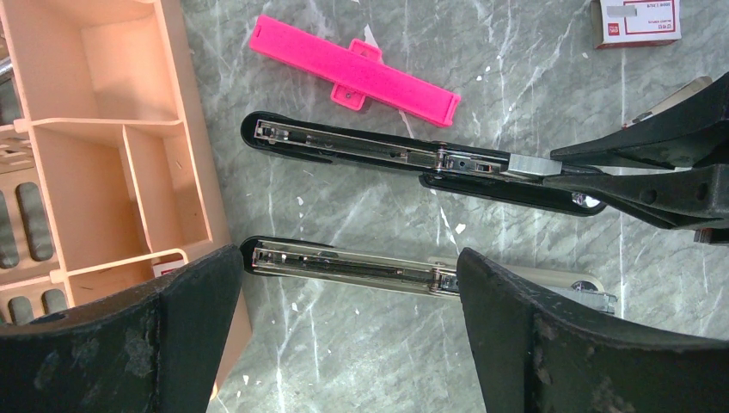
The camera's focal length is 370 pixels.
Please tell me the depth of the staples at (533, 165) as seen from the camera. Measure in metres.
roughly 0.260 metres
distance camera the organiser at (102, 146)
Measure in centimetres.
roughly 24.5 centimetres
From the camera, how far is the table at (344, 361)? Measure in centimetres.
roughly 29.3 centimetres
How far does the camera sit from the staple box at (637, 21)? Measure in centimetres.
roughly 29.6 centimetres
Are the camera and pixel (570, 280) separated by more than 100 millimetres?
yep
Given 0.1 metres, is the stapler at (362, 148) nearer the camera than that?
nope
